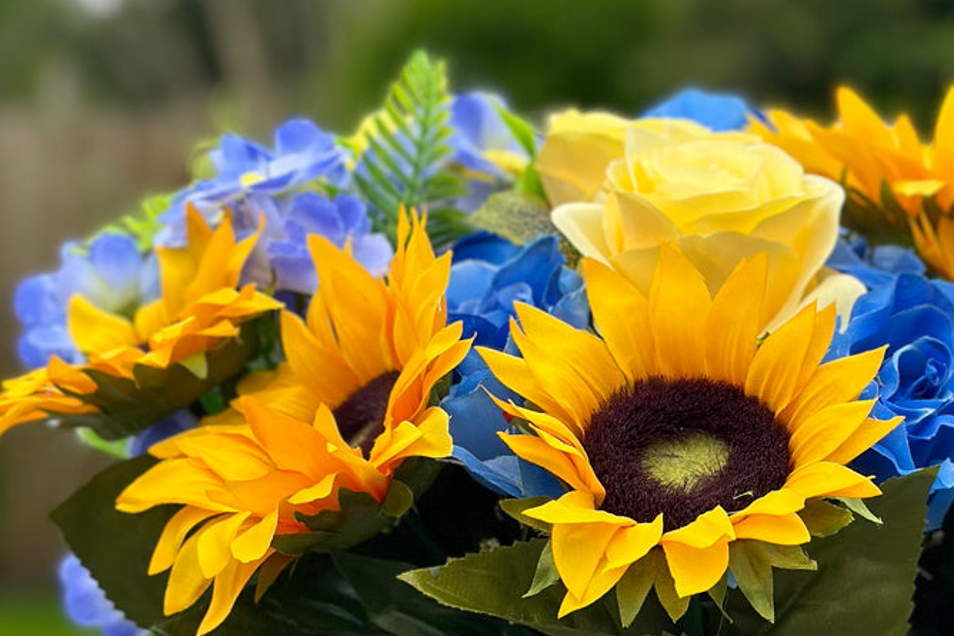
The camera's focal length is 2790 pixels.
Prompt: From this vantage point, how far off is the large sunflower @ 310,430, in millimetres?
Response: The large sunflower @ 310,430 has a depth from the camera of 677 mm.

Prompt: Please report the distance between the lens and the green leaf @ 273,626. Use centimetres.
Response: The z-distance from the camera to the green leaf @ 273,626 is 71.9 cm.

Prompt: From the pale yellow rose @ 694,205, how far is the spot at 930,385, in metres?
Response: As the crow flies, the pale yellow rose @ 694,205 to the spot at 930,385 is 0.075 m.

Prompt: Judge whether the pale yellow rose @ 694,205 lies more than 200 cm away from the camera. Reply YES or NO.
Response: NO

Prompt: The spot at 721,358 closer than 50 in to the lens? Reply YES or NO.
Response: YES

